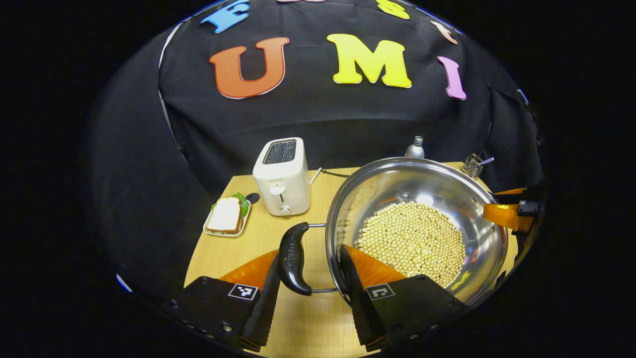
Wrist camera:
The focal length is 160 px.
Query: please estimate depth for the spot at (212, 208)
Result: About 397 mm
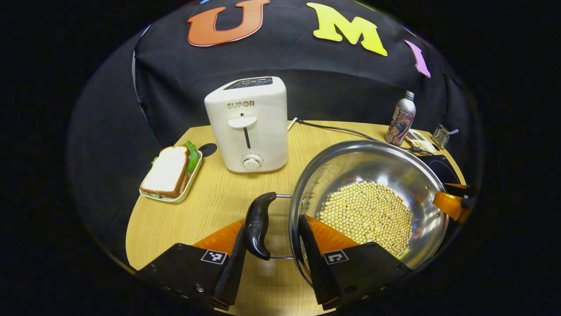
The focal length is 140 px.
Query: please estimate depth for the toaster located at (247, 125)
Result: About 162 mm
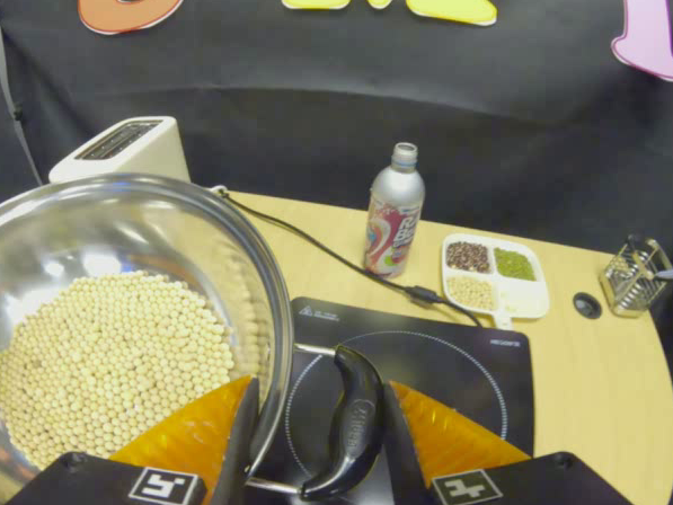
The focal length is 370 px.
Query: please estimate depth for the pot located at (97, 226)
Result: About 221 mm
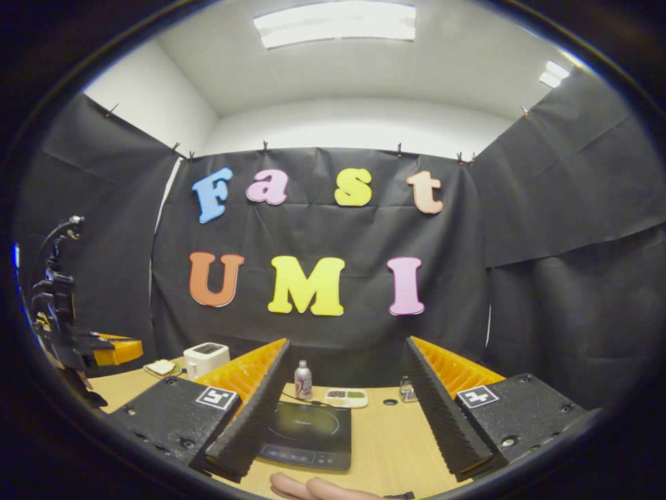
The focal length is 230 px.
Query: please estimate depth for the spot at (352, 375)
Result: About 887 mm
